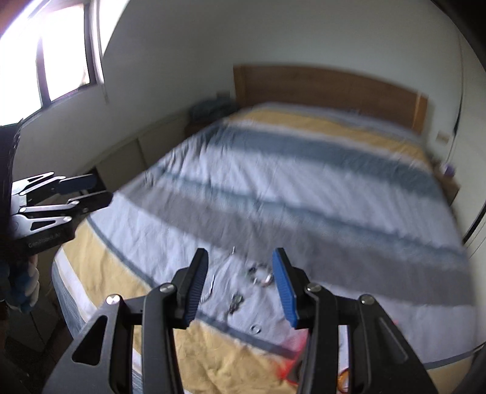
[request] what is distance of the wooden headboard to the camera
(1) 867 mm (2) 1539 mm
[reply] 2
